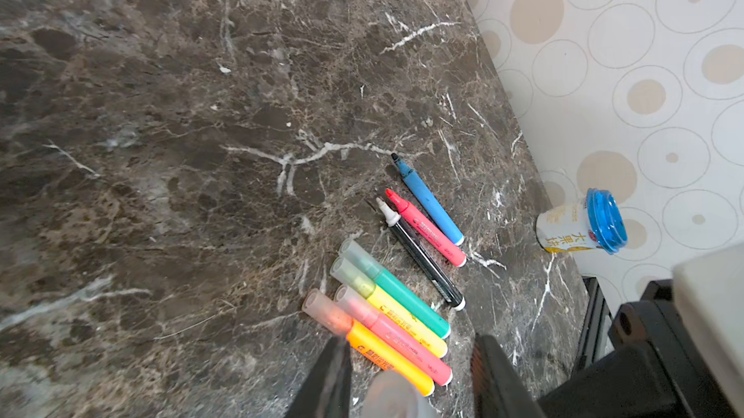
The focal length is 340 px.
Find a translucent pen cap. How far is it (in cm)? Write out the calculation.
Position in the image: (349, 301)
Edge pixels: (337, 291), (375, 320)
Size in the image = √((375 − 337)² + (320 − 291)²) = 48 px
Real size ≈ 3.7 cm
Depth = focal length × real size ÷ size in the image = 340 × 3.7 ÷ 48 = 26.2 cm
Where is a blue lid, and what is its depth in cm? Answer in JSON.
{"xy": [608, 230], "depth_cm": 49.7}
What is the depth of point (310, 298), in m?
0.23
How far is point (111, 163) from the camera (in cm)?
18.3
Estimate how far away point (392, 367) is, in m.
0.26
